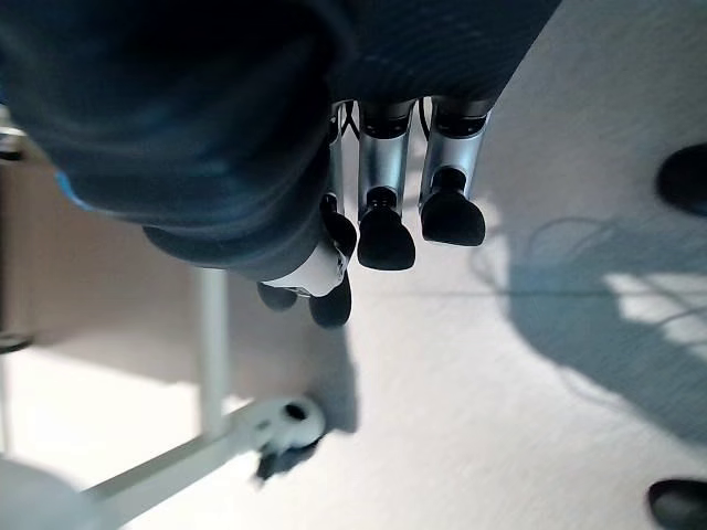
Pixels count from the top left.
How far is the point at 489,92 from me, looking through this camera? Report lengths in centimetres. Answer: 10.1 centimetres
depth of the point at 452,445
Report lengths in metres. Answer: 0.541 metres
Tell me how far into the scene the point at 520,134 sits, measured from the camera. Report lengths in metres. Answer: 0.457 metres
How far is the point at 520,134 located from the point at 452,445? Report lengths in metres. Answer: 0.457 metres
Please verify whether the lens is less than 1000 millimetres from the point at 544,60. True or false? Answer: True
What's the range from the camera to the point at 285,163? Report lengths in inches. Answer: 2.6 inches
